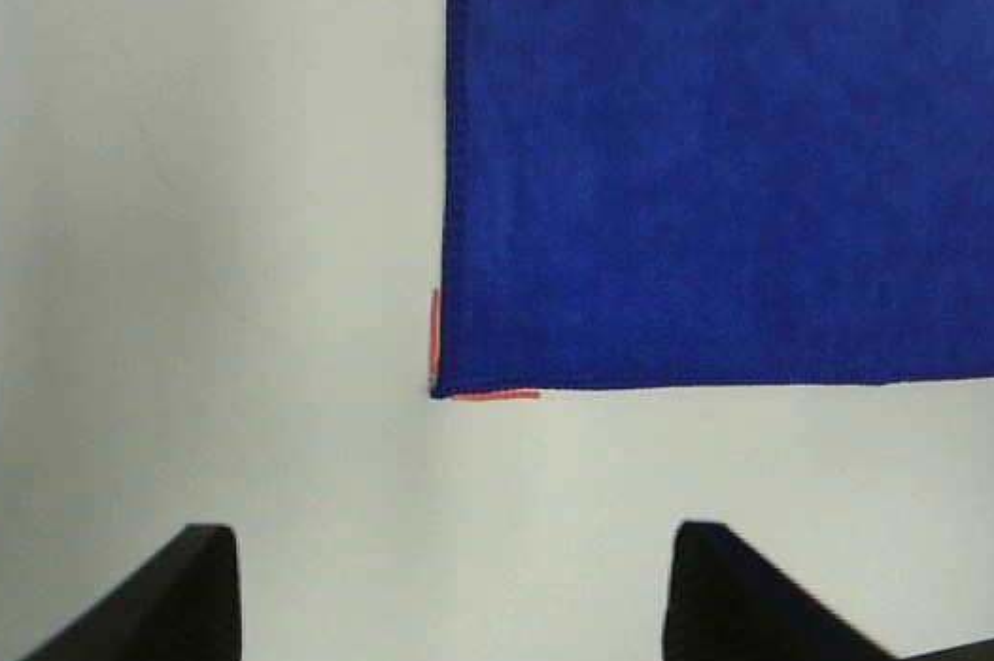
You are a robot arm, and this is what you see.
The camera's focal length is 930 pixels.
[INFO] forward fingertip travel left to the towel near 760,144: 8.1 in
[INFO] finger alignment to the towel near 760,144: right: 4.1 in, then up: 1.0 in
